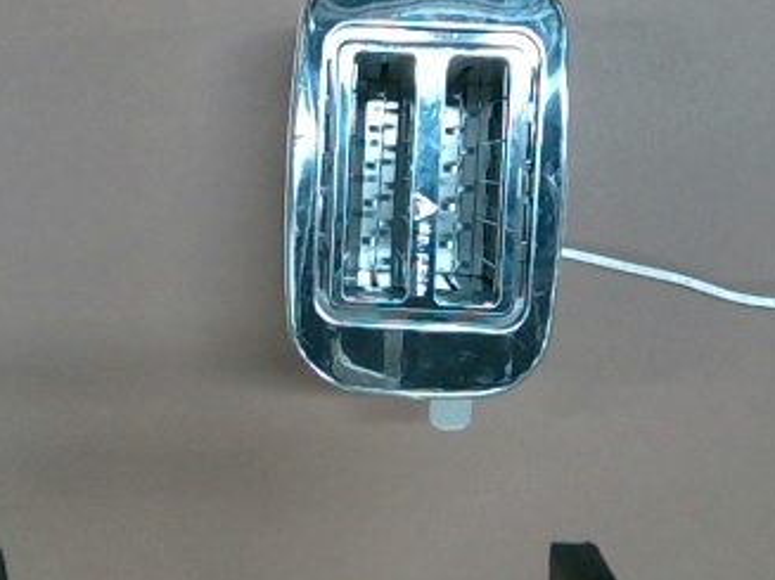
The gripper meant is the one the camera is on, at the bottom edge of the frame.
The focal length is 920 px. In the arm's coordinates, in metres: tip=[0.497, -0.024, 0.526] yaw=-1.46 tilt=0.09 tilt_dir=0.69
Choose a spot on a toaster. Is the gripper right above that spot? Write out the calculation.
Toaster: pixel (423, 202)
Spot straight below the gripper: (345, 307)
Error right in the image ≈ 0.045 m
Error up in the image ≈ 0.058 m
Image right, in the arm's axes = (cos(yaw), sin(yaw)) = (cos(-1.46), sin(-1.46)) = (0.111, -0.994)
Image up, in the arm's axes = (-sin(yaw), cos(yaw)) = (0.994, 0.111)
Move = error right * image right + error up * image up = 0.045 * (0.111, -0.994) + 0.058 * (0.994, 0.111) = (0.063, -0.038) m
Goal = tip + move = (0.497, -0.024) + (0.063, -0.038) = (0.560, -0.062) m
Length of the move = sqrt(0.063^2 + (-0.038)^2) = 0.074 m
Lined up (within 0.02 m)? 0.074 >= 0.02, so no
